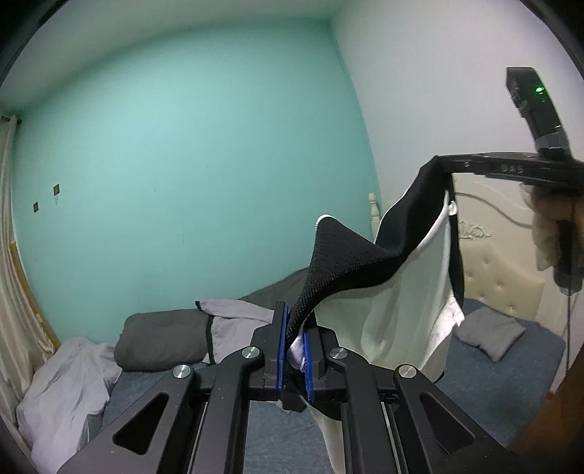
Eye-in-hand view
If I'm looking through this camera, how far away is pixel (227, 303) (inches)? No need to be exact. 41 in.
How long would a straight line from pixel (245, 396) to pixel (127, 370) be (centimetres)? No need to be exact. Best guess: 129 cm.
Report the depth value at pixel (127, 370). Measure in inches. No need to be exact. It's 32 in away.
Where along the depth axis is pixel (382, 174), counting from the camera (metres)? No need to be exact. It's roughly 1.42 m from the lens.
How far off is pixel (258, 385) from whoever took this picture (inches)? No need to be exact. Approximately 3 in.
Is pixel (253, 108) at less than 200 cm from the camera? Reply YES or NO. YES
